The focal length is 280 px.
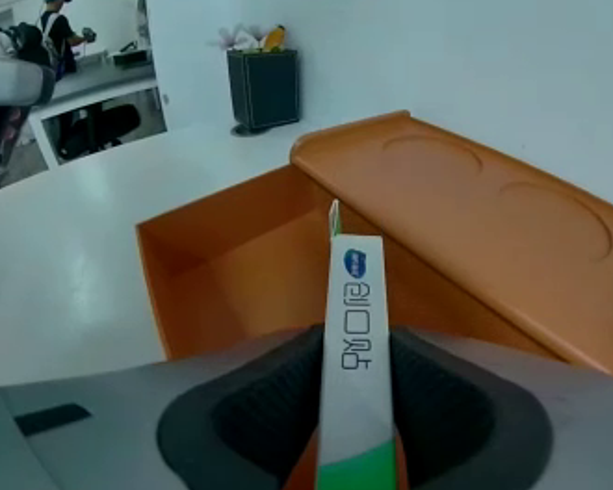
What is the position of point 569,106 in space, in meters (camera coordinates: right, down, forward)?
(0.185, -0.091, 0.130)

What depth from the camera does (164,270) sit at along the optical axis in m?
0.210

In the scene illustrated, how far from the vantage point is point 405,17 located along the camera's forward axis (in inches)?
8.06

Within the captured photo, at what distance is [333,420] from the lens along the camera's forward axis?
0.089m

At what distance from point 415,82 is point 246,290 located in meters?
0.248

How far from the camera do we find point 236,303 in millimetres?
203

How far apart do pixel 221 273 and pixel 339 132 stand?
0.146 m

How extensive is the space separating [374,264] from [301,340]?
45 millimetres

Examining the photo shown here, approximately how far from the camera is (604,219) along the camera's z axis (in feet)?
0.413

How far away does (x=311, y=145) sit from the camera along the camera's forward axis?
20.9cm

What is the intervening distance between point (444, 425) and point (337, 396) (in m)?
0.036

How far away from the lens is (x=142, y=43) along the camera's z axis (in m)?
3.008

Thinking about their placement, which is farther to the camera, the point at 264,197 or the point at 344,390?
the point at 264,197

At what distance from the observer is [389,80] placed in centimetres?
26.2

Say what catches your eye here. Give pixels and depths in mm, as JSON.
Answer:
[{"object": "empty tray", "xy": [242, 268], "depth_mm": 224}]

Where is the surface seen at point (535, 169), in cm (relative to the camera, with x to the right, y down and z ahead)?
(18.1, -5.3, 17.2)

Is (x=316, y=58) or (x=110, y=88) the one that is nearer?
(x=316, y=58)

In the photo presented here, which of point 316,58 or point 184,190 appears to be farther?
point 316,58
